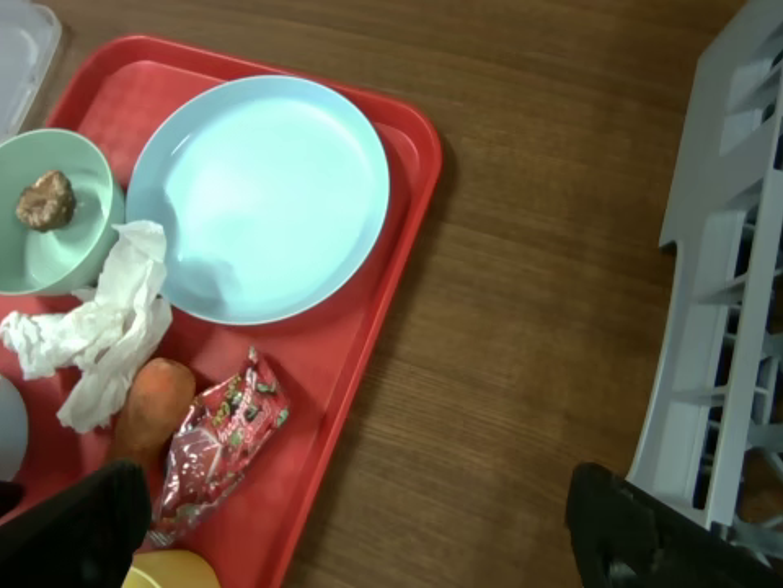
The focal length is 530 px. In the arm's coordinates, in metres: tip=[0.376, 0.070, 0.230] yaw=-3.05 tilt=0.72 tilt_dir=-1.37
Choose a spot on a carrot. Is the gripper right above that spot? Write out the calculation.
Carrot: pixel (160, 394)
Spot straight below the gripper: (390, 459)
Gap right in the picture ≈ -0.135 m
Gap up in the picture ≈ 0.036 m
Picture right, in the arm's axes = (cos(yaw), sin(yaw)) = (cos(-3.05), sin(-3.05)) = (-0.996, -0.091)
Picture up, in the arm's axes = (-sin(yaw), cos(yaw)) = (0.091, -0.996)
Move = gap right · picture right + gap up · picture up = -0.135 · (-0.996, -0.091) + 0.036 · (0.091, -0.996) = (0.138, -0.024) m
New position = tip + move = (0.376, 0.070) + (0.138, -0.024) = (0.514, 0.046) m
Distance to move = √(0.138² + (-0.024)²) = 0.140 m
Lined up (within 0.02 m)? 0.140 ≥ 0.02, so no
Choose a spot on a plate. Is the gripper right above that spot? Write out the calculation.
Plate: pixel (258, 182)
Spot straight below the gripper: (390, 459)
Gap right in the picture ≈ -0.094 m
Gap up in the picture ≈ 0.190 m
Picture right, in the arm's axes = (cos(yaw), sin(yaw)) = (cos(-3.05), sin(-3.05)) = (-0.996, -0.091)
Picture up, in the arm's axes = (-sin(yaw), cos(yaw)) = (0.091, -0.996)
Move = gap right · picture right + gap up · picture up = -0.094 · (-0.996, -0.091) + 0.190 · (0.091, -0.996) = (0.111, -0.181) m
New position = tip + move = (0.376, 0.070) + (0.111, -0.181) = (0.487, -0.111) m
Distance to move = √(0.111² + (-0.181)²) = 0.212 m
Lined up (within 0.02 m)? 0.212 ≥ 0.02, so no
